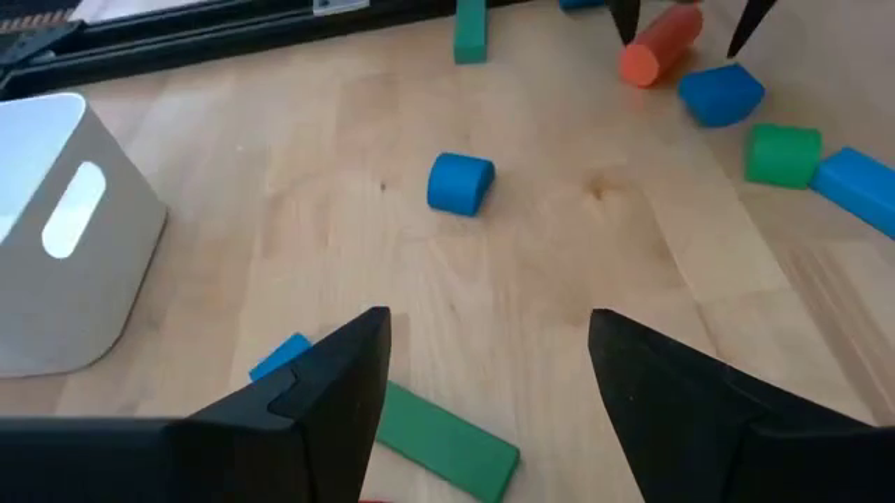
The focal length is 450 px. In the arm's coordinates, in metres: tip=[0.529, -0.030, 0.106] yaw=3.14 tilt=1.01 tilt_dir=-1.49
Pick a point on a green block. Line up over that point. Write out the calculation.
Green block: at (470, 458)
Spot straight below the gripper: (508, 443)
Gap right in the picture ≈ -0.016 m
Gap up in the picture ≈ -0.006 m
Picture right, in the arm's axes = (cos(yaw), sin(yaw)) = (cos(3.14), sin(3.14)) = (-1.000, 0.002)
Picture up, in the arm's axes = (-sin(yaw), cos(yaw)) = (-0.002, -1.000)
Move = gap right * picture right + gap up * picture up = -0.016 * (-1.000, 0.002) + (-0.006) * (-0.002, -1.000) = (0.016, 0.006) m
New position = tip + move = (0.529, -0.030) + (0.016, 0.006) = (0.545, -0.024) m
Distance to move = sqrt(0.016^2 + 0.006^2) = 0.017 m
Lined up to begin with (within 0.02 m)? 0.017 < 0.02, so yes
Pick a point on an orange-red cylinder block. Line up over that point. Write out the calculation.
Orange-red cylinder block: at (650, 55)
Spot straight below the gripper: (508, 443)
Gap right in the picture ≈ 0.111 m
Gap up in the picture ≈ 0.229 m
Picture right, in the arm's axes = (cos(yaw), sin(yaw)) = (cos(3.14), sin(3.14)) = (-1.000, 0.002)
Picture up, in the arm's axes = (-sin(yaw), cos(yaw)) = (-0.002, -1.000)
Move = gap right * picture right + gap up * picture up = 0.111 * (-1.000, 0.002) + 0.229 * (-0.002, -1.000) = (-0.111, -0.229) m
New position = tip + move = (0.529, -0.030) + (-0.111, -0.229) = (0.418, -0.259) m
Distance to move = sqrt((-0.111)^2 + (-0.229)^2) = 0.254 m
Lined up to begin with (within 0.02 m)? 0.254 >= 0.02, so no
